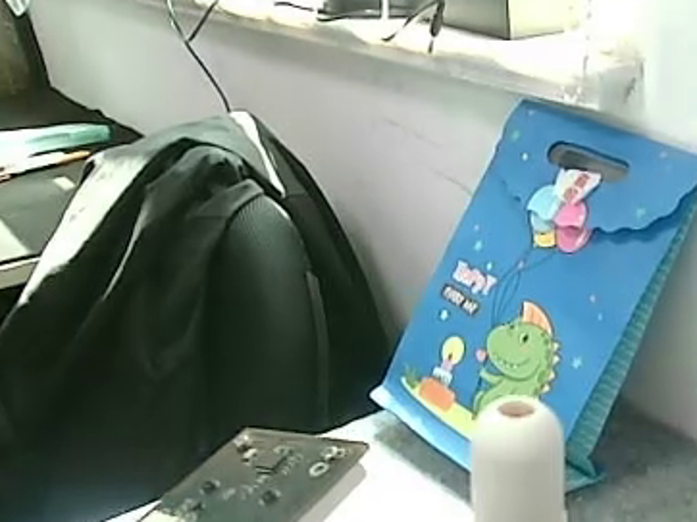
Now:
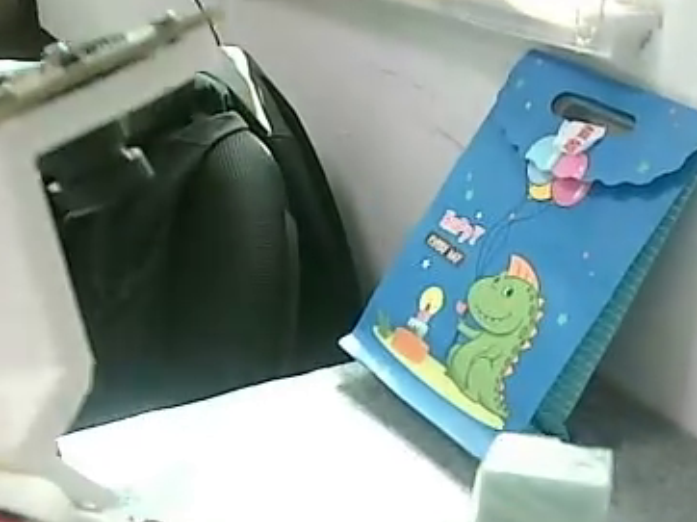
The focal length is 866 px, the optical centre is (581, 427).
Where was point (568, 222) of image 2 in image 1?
[573, 267]
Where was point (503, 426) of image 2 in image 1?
hidden
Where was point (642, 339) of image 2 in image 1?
[656, 366]
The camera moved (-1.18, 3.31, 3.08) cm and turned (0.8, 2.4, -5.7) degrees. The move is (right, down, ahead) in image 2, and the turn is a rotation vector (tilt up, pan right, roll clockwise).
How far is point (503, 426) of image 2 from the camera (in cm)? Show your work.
In image 1: hidden, so can't triangulate
Depth by eye ≈ 58.6 cm
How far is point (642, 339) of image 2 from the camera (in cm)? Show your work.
In image 1: (656, 366)
Lens distortion: small
Corrected for the turn = (656, 366) rotated by (-0.8, -2.4, 5.7) degrees = (625, 384)
Disparity in y = 384 − 339 = 45 px
Pixels from centre = 384 − 427 = -43 px
Depth = (focal length × move down − pixels from centre × move ahead) ÷ disparity = (866 × 3.31 − (-43) × 3.08) ÷ 45 = (2866.46 − (-132.44)) ÷ 45 = 2998.9 ÷ 45 = 66.6 cm
